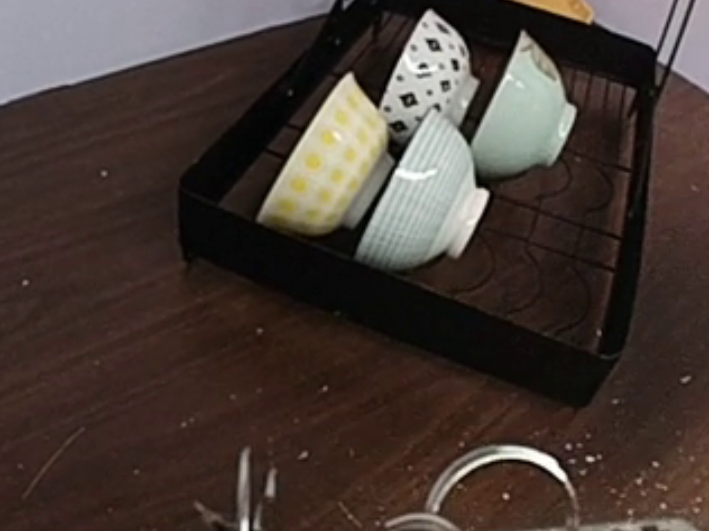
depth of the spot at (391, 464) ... 16.5 in
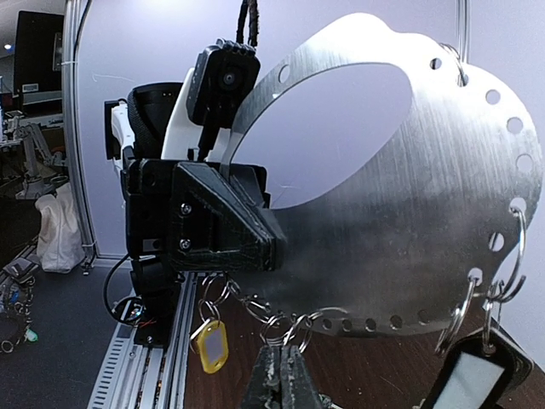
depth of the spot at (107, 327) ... 19.0 in
